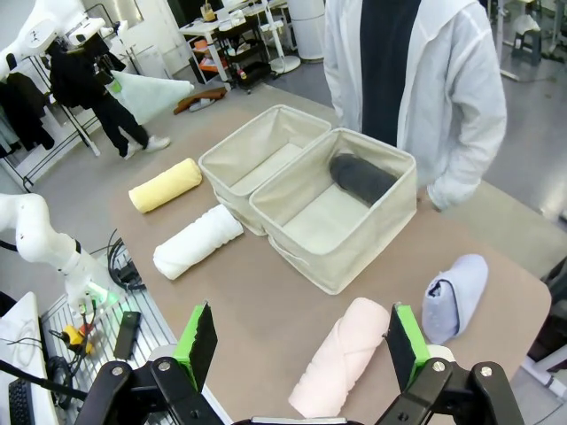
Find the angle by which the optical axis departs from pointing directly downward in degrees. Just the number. 42
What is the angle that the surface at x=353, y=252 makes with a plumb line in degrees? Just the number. 1
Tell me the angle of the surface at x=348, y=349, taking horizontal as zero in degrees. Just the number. 8
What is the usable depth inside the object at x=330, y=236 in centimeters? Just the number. 14
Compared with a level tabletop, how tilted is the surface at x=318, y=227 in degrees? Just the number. 1
